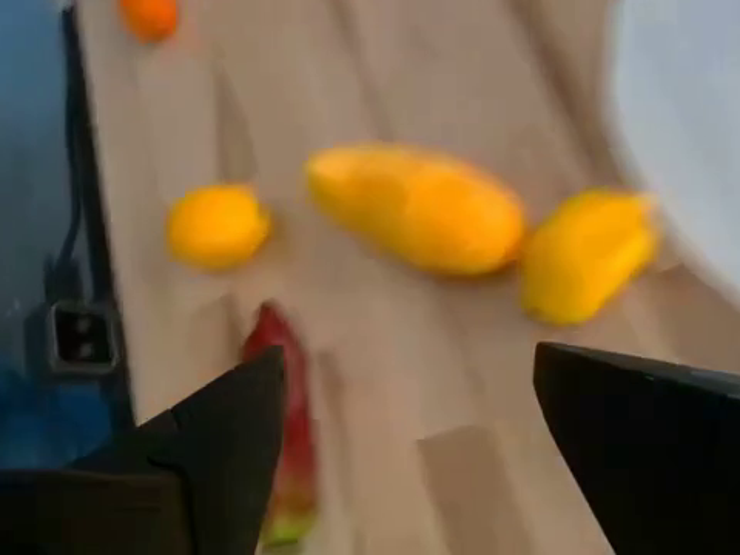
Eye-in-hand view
<question>If a scanner swept across the photo starting from its right edge, which would it reach first, the produce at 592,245 or the yellow fruit at 219,224?</question>
<answer>The produce.</answer>
<question>The produce should sit in the middle of the final image. Trimming is not allowed, only adding canvas: which side, left or right?</question>
<answer>Right.</answer>
<question>If I push the yellow fruit at 219,224 from its right side, will it move away from the centre or toward the centre of the photo?</question>
<answer>Away from the centre.</answer>
